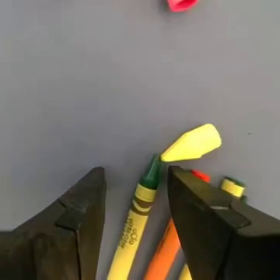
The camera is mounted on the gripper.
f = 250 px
Question: What's the spacing between the jaw tips and the yellow crayon at (135, 214)?
Answer: 1.3 centimetres

Question: With respect to the gripper, is the orange crayon at (160, 251) located on the left or on the right?
a. right b. left
Answer: a

Question: Report the depth value at the orange crayon at (160, 251).
a. 5.3 centimetres b. 51.3 centimetres c. 11.3 centimetres d. 24.1 centimetres
Answer: c

